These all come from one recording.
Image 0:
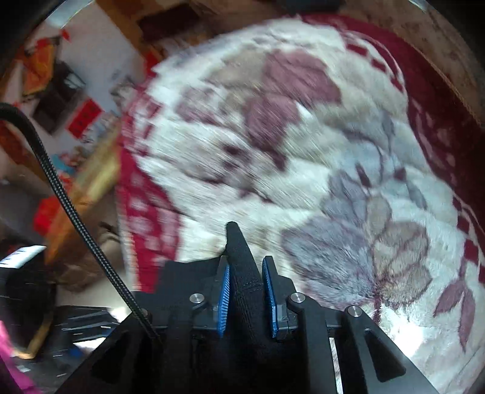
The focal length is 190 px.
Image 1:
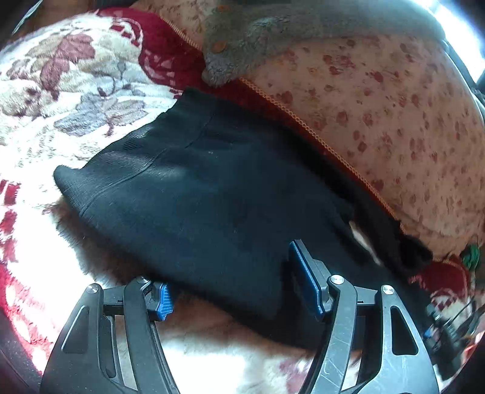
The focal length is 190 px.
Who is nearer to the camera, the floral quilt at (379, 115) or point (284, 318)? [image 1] Point (284, 318)
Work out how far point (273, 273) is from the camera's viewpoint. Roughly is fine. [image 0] Approximately 97 millimetres
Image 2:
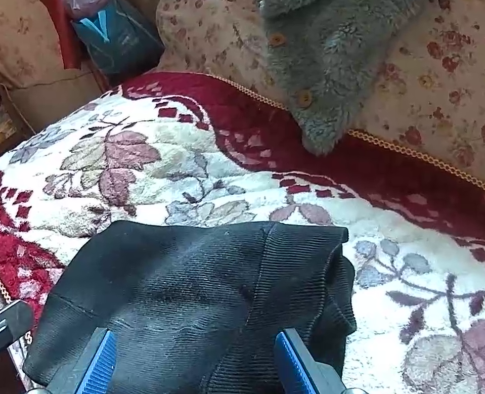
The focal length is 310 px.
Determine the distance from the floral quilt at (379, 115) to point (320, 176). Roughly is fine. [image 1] Approximately 225 millimetres
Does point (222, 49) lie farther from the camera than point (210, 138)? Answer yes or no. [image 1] Yes
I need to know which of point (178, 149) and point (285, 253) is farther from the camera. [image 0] Point (178, 149)
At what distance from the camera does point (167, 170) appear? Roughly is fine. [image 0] Approximately 187 millimetres
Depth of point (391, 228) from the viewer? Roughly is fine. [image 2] Approximately 297 millimetres
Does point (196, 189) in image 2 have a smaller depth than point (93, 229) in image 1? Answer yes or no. No
